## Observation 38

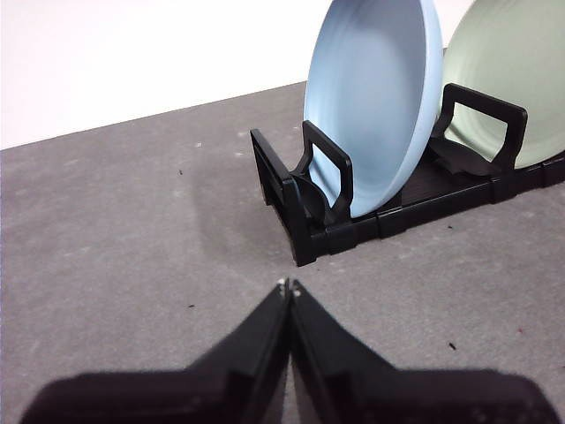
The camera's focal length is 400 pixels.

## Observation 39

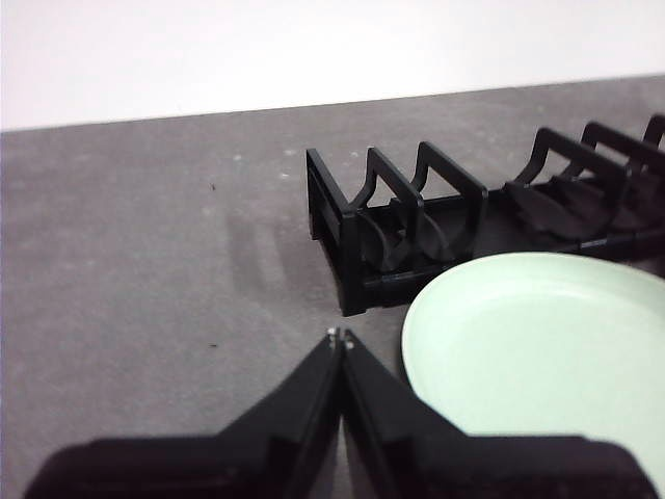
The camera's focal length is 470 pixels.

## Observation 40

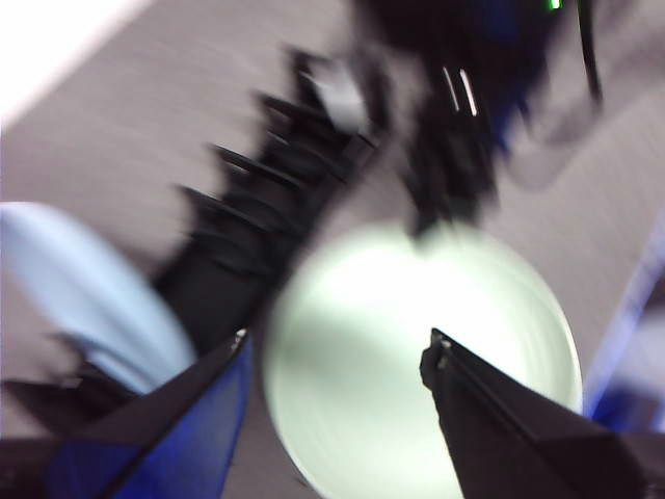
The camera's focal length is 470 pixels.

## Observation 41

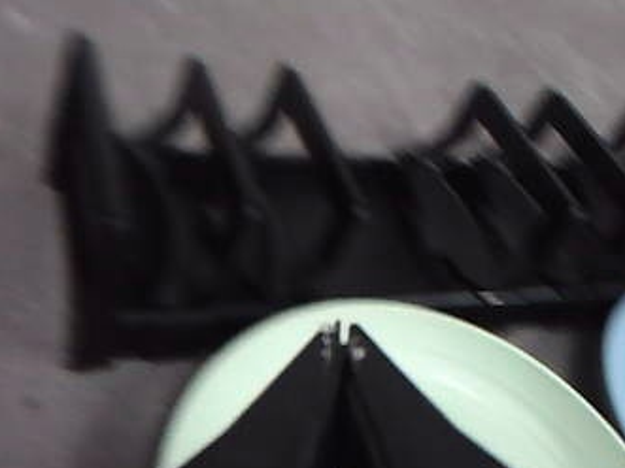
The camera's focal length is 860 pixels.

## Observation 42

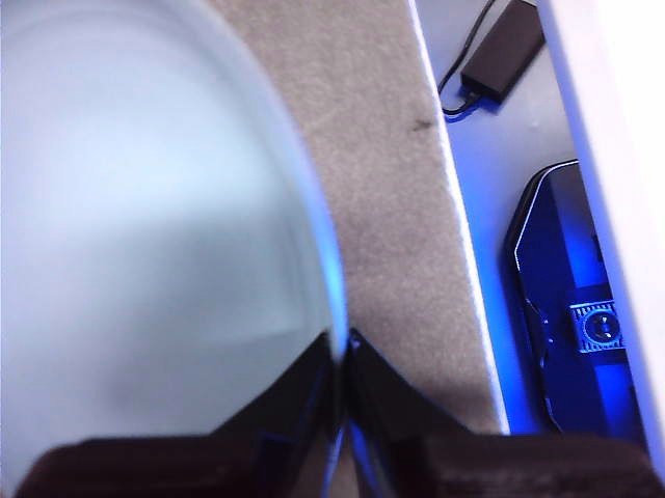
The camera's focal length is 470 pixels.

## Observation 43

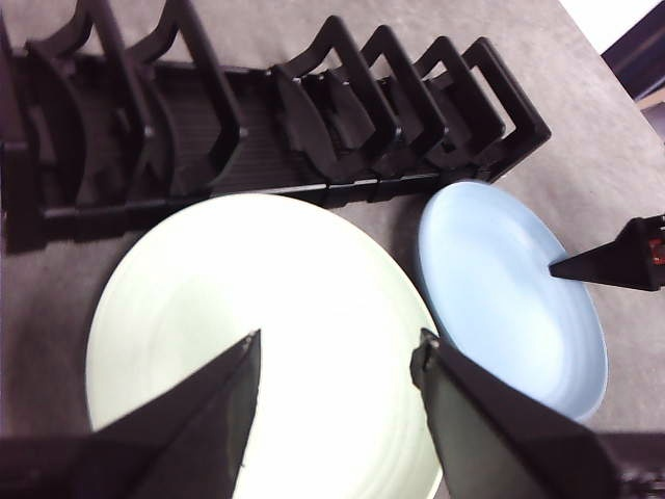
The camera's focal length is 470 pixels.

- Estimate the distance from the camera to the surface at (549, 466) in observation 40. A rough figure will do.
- Looks like 7 cm.
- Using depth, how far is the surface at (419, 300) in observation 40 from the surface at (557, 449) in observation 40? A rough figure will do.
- I'd say 33 cm.
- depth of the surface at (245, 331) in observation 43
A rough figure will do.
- Somewhere near 26 cm.
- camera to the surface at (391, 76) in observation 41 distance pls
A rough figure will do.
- Around 57 cm.
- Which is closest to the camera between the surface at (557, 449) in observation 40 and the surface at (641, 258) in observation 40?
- The surface at (557, 449) in observation 40.
